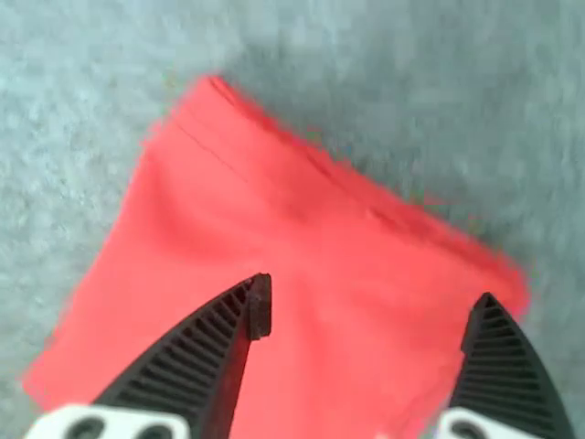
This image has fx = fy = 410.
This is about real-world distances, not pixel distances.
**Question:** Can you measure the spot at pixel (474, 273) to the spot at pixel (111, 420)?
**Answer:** 14.7 cm.

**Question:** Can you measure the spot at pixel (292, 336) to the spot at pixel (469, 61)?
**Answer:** 13.5 cm.

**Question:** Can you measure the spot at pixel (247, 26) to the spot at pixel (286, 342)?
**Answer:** 13.5 cm.

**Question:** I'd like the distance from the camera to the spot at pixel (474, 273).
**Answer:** 17.3 cm.

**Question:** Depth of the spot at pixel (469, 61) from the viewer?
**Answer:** 15.8 cm.

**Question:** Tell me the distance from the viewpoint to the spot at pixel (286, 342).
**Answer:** 18.8 cm.

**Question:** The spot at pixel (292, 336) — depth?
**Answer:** 18.7 cm.

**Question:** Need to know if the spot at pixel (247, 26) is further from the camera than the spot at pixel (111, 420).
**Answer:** Yes.

